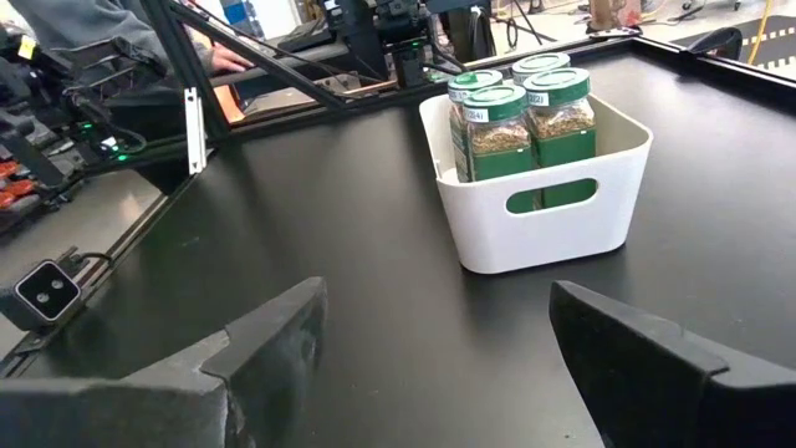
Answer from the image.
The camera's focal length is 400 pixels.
As seen in the frame, should the white bin at [506, 242] be carried up or down to reach the glossy round green lid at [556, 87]? Answer: up
In which direction, left or right, would the glossy round green lid need to slide to be horizontally centred in this wrist-camera image? Answer: left
